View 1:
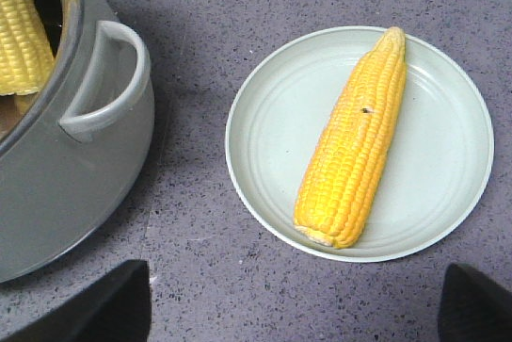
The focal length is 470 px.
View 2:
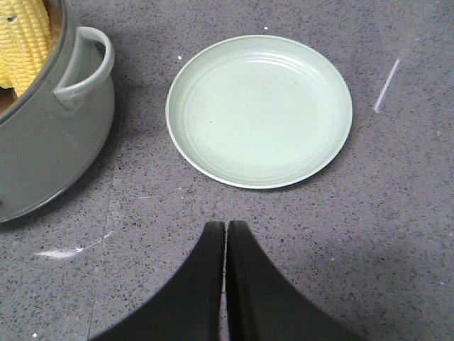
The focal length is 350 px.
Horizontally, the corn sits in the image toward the left.
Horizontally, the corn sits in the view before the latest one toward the right.
